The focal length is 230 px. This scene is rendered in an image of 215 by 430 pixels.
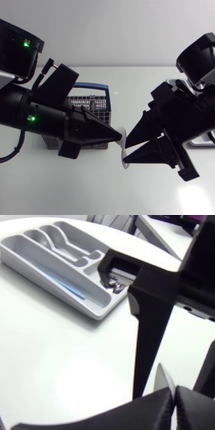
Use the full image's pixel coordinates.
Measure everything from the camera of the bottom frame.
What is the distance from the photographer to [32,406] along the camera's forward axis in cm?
33.1

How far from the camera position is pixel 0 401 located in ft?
1.053

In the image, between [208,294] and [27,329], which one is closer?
[208,294]

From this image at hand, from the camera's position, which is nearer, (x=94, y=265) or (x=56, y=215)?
(x=94, y=265)

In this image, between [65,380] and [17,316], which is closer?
[65,380]

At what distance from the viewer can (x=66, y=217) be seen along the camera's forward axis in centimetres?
116.3

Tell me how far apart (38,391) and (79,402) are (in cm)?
6.9

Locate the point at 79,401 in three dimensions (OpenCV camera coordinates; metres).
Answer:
(-0.051, 0.126, 0.359)

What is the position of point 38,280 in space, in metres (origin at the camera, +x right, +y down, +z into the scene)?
(-0.166, -0.096, 0.521)

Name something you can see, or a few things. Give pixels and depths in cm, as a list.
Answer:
- organizer [58, 257]: 55.9 cm

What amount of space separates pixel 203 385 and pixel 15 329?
382 millimetres

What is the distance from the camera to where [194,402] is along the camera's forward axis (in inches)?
2.93

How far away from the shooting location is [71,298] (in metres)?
0.481

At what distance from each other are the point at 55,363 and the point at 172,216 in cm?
124.6

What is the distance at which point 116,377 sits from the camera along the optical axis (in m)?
0.412

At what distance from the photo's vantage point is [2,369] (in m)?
0.363

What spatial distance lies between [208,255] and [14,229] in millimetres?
775

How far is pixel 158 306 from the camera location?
13.8 centimetres
